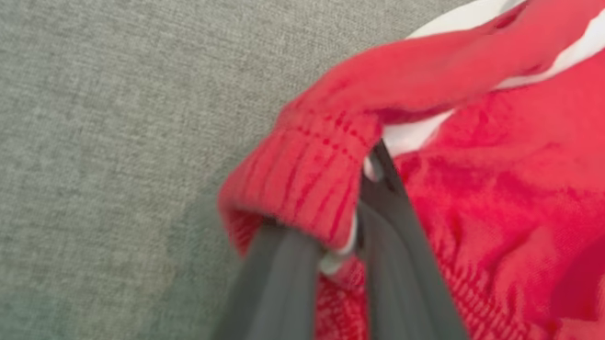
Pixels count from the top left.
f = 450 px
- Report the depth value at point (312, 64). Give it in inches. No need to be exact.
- I'd say 5 in.
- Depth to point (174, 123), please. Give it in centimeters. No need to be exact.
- Roughly 12 cm.
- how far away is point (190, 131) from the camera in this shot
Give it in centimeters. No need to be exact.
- Approximately 12 cm.
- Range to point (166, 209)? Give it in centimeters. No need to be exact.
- Approximately 11 cm.
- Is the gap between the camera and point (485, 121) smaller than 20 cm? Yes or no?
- Yes.
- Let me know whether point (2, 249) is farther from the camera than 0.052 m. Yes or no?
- Yes.
